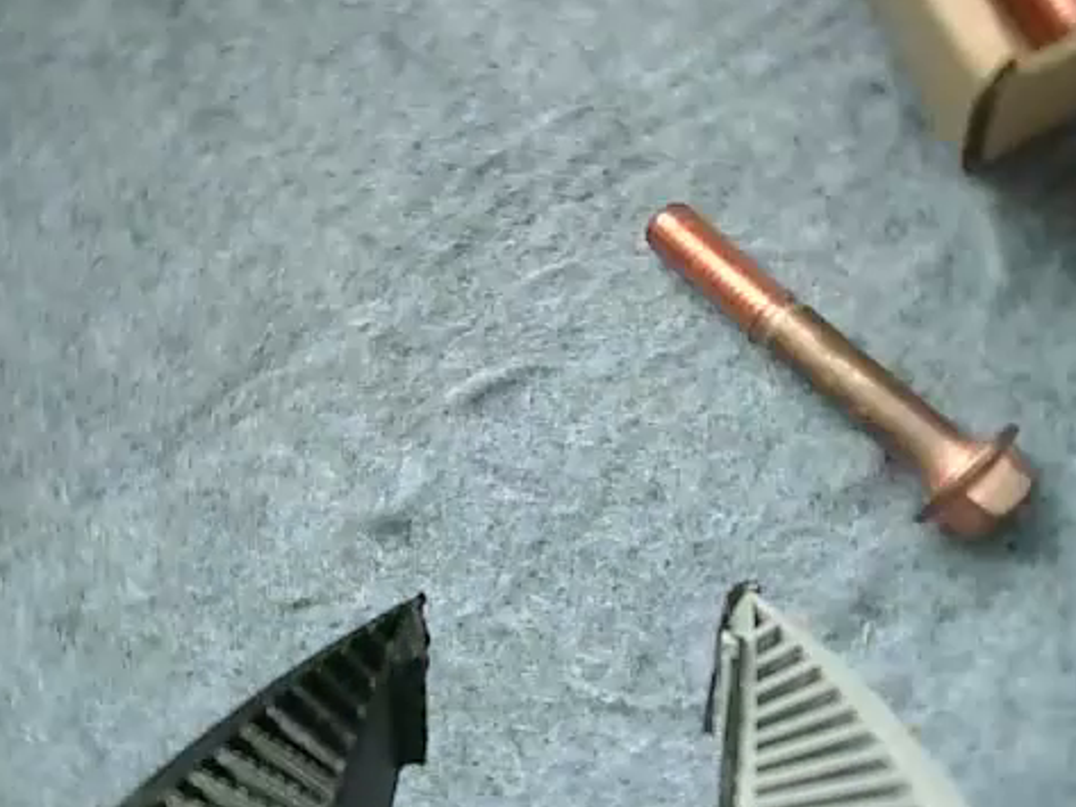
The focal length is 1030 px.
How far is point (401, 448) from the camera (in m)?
0.205
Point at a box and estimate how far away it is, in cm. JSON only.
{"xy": [1074, 60], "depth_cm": 12.0}
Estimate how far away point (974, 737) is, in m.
0.165
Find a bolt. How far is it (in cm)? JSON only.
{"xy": [836, 367], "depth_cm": 16.4}
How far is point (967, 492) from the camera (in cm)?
15.1
